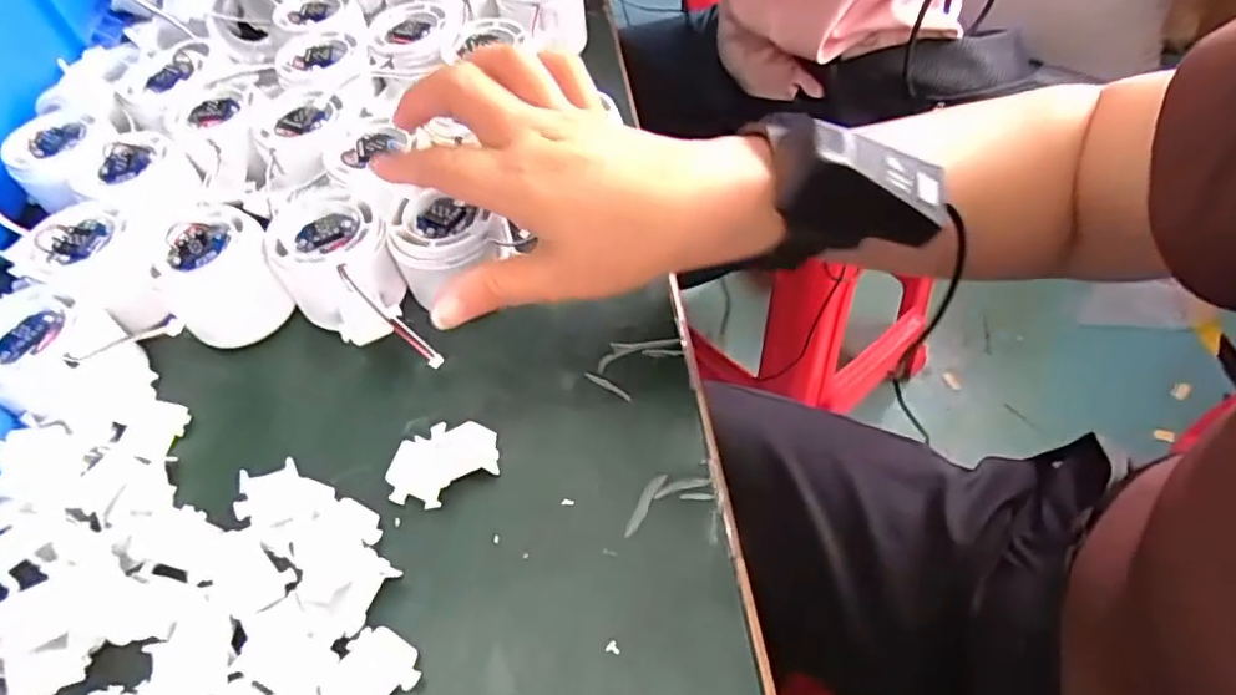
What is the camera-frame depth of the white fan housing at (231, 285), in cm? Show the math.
Edges: (186, 208), (245, 347)
Actual size across the line of sight ≈ 7.8 cm
Size in pixels = √((245 − 186)² + (347 − 208)²) = 151 px
Focal length ≈ 700 px
Distance = focal length × actual size / size in pixels = 700 × 7.8 / 151 = 36.2 cm
